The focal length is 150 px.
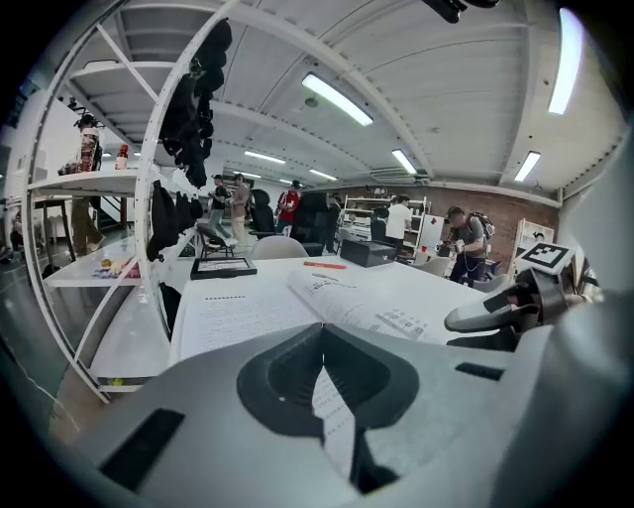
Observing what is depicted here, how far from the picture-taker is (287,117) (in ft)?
7.627

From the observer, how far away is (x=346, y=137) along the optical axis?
2.839 meters

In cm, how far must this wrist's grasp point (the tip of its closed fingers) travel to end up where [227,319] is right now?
14.7

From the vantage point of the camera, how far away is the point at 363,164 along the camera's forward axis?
13.099 ft

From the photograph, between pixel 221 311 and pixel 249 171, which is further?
pixel 249 171

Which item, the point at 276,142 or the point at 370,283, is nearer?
the point at 370,283

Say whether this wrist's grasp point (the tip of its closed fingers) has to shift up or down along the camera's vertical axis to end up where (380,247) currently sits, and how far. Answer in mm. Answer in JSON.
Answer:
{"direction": "up", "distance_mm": 67}

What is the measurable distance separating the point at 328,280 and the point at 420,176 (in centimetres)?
484.2

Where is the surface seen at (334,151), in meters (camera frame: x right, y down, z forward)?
(0.383, -2.553, 3.415)

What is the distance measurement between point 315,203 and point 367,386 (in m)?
1.278

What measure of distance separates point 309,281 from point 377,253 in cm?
38.7

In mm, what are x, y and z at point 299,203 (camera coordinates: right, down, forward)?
(-182, -432, 1335)

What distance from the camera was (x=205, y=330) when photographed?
140mm

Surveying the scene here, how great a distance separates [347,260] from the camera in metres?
0.592

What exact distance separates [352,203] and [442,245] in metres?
3.665

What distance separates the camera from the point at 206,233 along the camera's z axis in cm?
158.1

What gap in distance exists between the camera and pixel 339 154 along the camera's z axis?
11.558 feet

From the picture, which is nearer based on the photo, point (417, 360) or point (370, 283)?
point (417, 360)

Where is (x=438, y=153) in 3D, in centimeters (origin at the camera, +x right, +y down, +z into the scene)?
(266.4, -218.4, 246.1)

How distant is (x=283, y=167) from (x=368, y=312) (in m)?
5.296

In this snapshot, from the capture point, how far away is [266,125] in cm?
236.2

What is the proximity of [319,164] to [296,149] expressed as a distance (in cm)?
102.0

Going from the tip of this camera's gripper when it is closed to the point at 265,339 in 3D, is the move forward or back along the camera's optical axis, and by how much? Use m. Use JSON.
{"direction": "back", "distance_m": 0.038}

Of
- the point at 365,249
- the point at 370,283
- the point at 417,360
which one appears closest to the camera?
the point at 417,360

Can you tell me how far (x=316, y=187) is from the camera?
5.133 m

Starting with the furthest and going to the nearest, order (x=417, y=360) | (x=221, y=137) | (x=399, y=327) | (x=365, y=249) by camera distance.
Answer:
(x=221, y=137) → (x=365, y=249) → (x=399, y=327) → (x=417, y=360)

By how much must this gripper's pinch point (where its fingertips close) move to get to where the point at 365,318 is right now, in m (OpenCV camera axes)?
(0.048, 0.030, 0.060)
